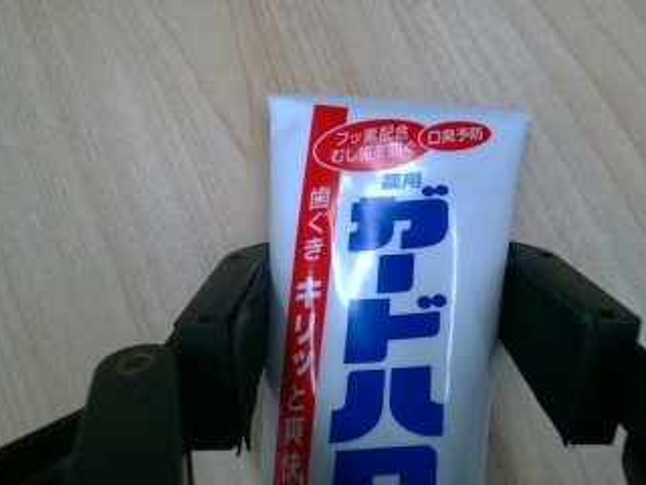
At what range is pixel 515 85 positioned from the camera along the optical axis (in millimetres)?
111

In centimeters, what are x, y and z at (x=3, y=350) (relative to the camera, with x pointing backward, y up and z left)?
(-11.2, -2.7, 7.8)

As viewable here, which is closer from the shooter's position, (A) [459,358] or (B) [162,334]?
(A) [459,358]

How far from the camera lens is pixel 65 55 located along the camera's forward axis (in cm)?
12.0

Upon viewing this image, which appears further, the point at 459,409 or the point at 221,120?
the point at 221,120

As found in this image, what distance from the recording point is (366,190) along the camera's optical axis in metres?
0.090

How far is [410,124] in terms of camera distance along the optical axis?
0.096 metres

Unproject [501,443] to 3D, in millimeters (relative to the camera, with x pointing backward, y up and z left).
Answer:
(-103, -48, -43)

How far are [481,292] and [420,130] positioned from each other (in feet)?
0.129

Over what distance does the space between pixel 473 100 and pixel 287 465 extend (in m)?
0.095

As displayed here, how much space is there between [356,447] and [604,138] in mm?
97

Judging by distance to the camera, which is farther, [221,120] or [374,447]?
[221,120]

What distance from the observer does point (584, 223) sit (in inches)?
4.20

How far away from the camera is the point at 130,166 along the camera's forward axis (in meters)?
0.116

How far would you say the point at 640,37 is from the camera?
0.362 ft

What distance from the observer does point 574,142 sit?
10.9 cm

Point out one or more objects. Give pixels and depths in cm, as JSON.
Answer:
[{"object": "toothpaste tube", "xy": [392, 294], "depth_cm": 8.4}]

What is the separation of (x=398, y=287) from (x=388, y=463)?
3.1 cm
